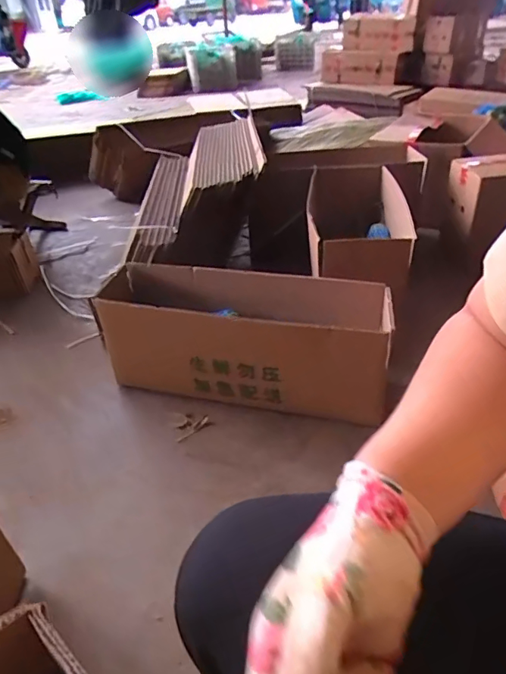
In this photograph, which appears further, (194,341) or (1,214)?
(1,214)

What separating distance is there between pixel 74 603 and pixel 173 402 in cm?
39.2

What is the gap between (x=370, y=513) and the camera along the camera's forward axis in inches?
9.83

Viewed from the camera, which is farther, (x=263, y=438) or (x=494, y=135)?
(x=494, y=135)

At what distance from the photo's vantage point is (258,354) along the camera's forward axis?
0.841 meters

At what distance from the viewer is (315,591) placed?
0.213 metres

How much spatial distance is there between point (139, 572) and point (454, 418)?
0.533 m

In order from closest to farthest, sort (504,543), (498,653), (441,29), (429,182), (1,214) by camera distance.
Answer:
(498,653) → (504,543) → (429,182) → (1,214) → (441,29)

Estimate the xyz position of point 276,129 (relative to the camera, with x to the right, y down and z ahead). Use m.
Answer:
(0.094, -0.816, 1.889)

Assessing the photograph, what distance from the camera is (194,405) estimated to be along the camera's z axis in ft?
3.039

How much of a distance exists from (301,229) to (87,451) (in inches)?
32.03

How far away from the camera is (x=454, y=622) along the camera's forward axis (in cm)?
34.6

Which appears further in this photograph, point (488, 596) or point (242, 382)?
point (242, 382)

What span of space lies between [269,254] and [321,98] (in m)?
1.588

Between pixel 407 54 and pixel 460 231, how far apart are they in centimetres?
158.3

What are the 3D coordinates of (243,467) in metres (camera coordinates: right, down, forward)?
(-0.016, 0.216, 0.796)

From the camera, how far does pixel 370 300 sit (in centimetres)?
89.5

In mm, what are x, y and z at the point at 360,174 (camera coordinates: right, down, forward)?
(288, -434, 1284)

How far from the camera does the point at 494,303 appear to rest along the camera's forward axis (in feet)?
1.003

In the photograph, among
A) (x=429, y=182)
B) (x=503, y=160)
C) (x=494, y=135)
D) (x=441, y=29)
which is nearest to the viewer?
(x=503, y=160)

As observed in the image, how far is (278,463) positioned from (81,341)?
0.583 m

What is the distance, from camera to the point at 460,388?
0.309 metres

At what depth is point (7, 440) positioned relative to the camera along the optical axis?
87.7cm
